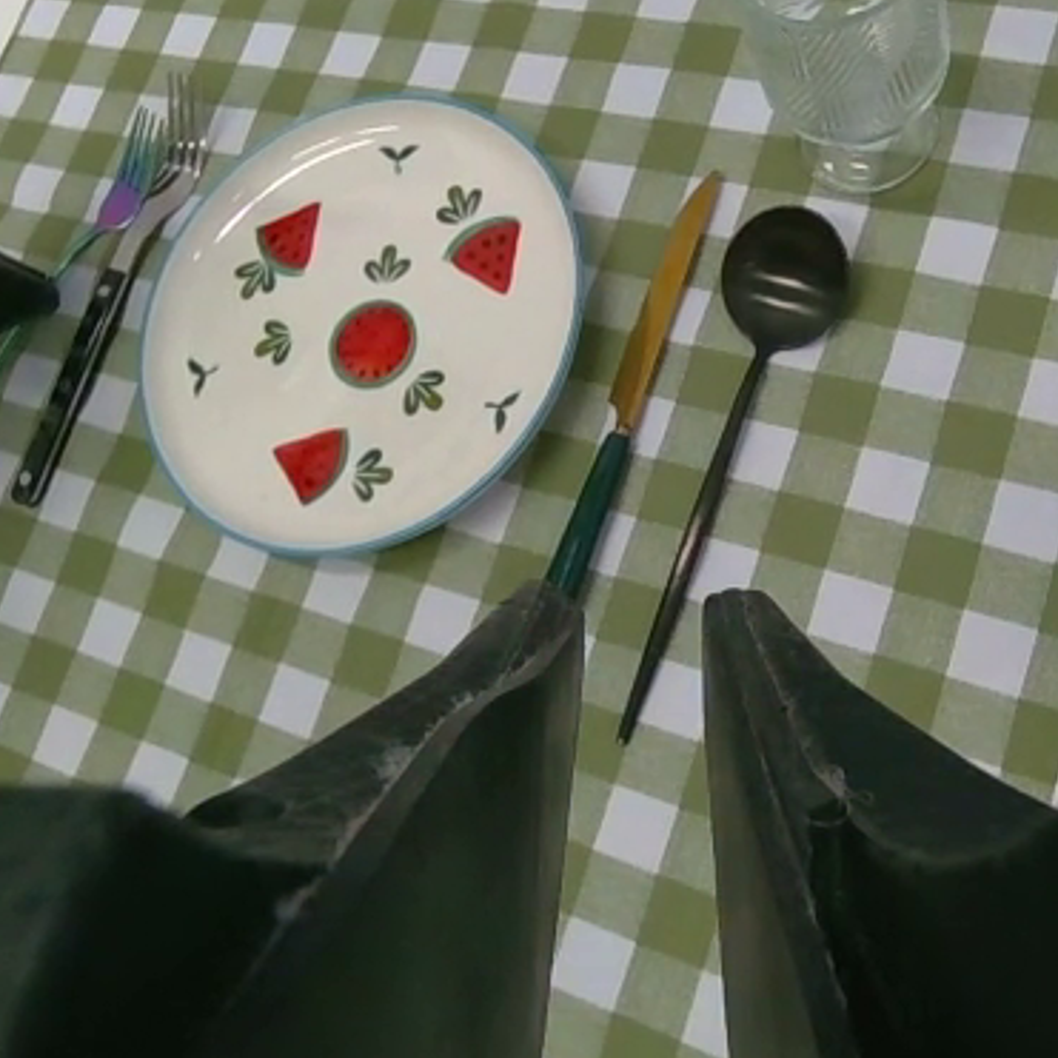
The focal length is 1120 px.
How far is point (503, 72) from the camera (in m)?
0.502
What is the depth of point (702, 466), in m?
0.426
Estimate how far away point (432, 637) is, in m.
0.437
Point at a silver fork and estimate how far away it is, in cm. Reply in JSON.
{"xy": [186, 152], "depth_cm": 54.0}
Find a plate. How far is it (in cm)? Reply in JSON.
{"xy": [363, 317], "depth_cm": 47.8}
